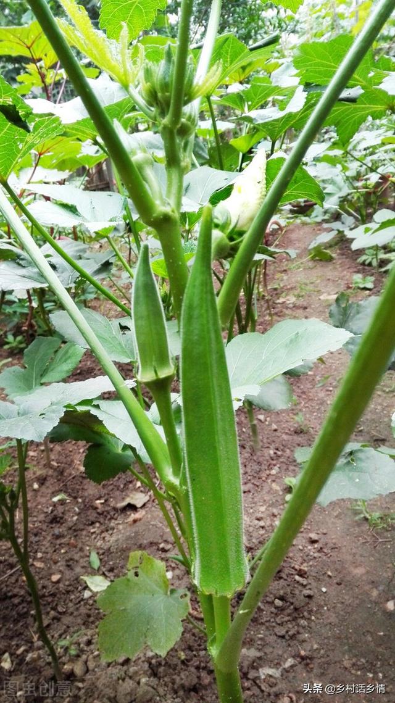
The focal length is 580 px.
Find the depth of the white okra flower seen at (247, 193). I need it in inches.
13.5 in

